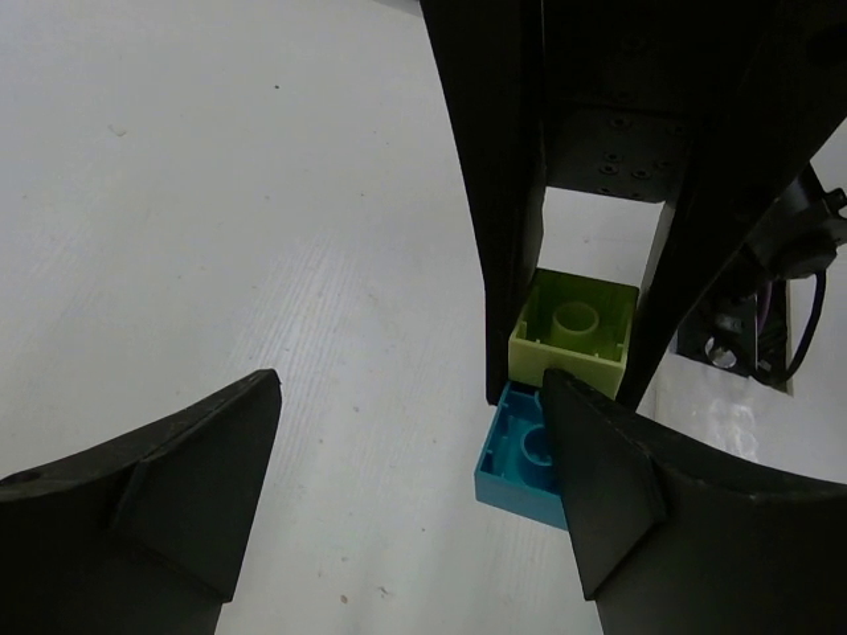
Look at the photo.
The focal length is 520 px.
**Question:** Tell me if the lime lego near (573, 331) is further right than the fingers.
(A) No
(B) Yes
**Answer:** B

**Question:** Current distance from fingertips to the cyan lego near (520, 457)?
(A) 0.016 metres
(B) 0.025 metres
(C) 0.039 metres
**Answer:** C

**Question:** Compute the depth of the lime lego near (573, 331) in camera coordinates.
(A) 0.263 metres
(B) 0.148 metres
(C) 0.467 metres
(D) 0.829 metres
**Answer:** B

